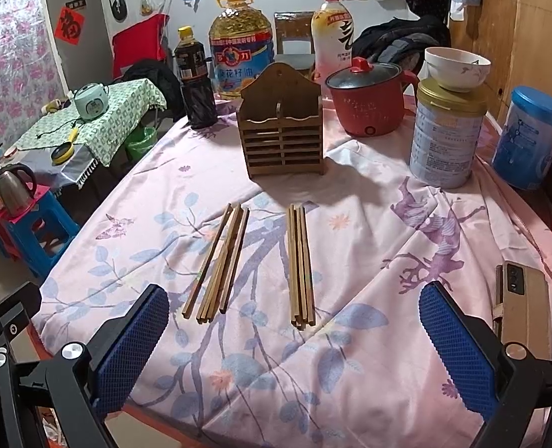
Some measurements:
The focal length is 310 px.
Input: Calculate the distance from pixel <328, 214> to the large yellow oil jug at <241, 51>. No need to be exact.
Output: Around 49 cm.
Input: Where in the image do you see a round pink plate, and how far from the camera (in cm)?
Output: I'd need a view that shows the round pink plate, and this one doesn't.
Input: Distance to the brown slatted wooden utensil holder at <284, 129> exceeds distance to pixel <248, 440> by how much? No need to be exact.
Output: Around 24 cm.
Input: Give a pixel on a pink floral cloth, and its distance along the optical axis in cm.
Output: <354, 355>, 32 cm
